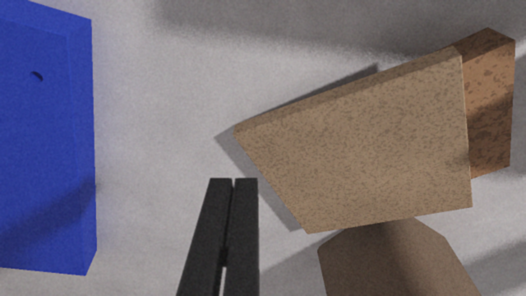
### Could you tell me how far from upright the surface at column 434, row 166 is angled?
Approx. 80 deg.

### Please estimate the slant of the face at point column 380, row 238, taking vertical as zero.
Approx. 0 deg.

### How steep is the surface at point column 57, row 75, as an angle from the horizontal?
Approx. 0 deg.

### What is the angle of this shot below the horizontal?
Approx. 51 deg.

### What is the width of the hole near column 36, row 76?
Approx. 0.5 cm.

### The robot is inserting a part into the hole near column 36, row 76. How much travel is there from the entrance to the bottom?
Approx. 0.4 cm.

